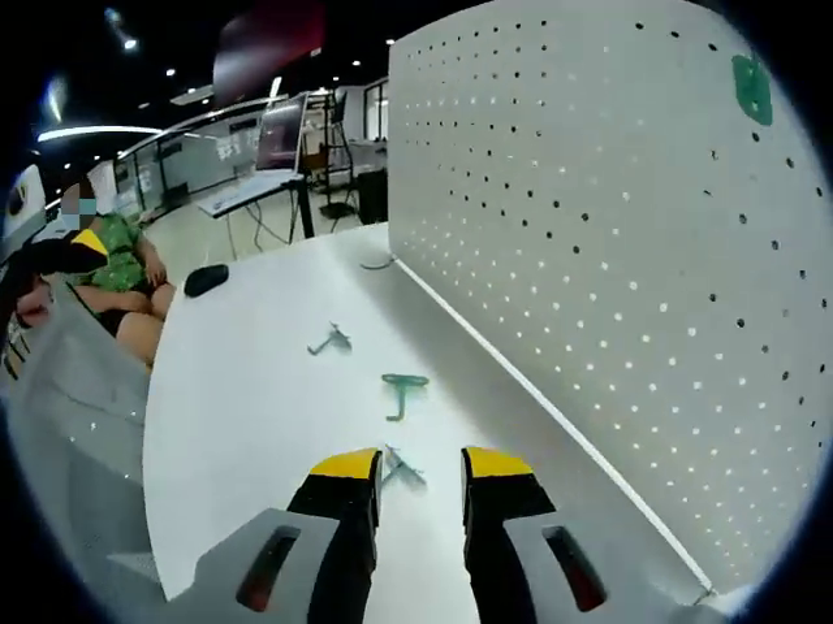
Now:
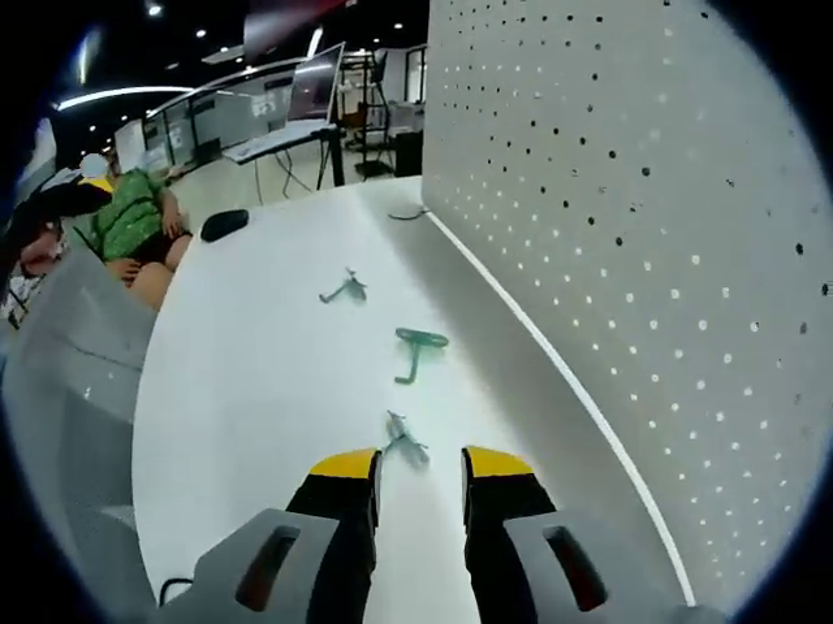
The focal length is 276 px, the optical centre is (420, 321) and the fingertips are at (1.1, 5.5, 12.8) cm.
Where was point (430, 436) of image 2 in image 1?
[424, 463]
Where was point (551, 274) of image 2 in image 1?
[512, 311]
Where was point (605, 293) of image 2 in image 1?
[561, 323]
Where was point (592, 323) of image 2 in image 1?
[557, 351]
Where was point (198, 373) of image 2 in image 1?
[201, 426]
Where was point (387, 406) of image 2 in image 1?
[383, 441]
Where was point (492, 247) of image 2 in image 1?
[459, 291]
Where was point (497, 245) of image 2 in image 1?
[463, 288]
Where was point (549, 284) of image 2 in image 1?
[512, 319]
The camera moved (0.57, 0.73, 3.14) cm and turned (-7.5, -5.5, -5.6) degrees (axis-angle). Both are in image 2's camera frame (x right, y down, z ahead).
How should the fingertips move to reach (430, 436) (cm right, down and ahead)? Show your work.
In image 1: (424, 463)
Lens distortion: too large to triangulate
Depth ≈ 18.1 cm
Right of the camera ≈ 0.7 cm
Down from the camera ≈ 8.1 cm
Offset = (right, down, depth) - fingertips = (0.7, 8.1, 18.1) - (1.1, 5.5, 12.8) = (-0.4, 2.6, 5.3) cm
Between the fingers? no
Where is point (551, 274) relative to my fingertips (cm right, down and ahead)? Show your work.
In image 1: (512, 311)
Lens distortion: too large to triangulate
Depth ≈ 20.8 cm
Right of the camera ≈ 10.8 cm
Down from the camera ≈ -3.9 cm
Offset = (right, down, depth) - fingertips = (10.8, -3.9, 20.8) - (1.1, 5.5, 12.8) = (9.7, -9.4, 8.0) cm
Between the fingers? no
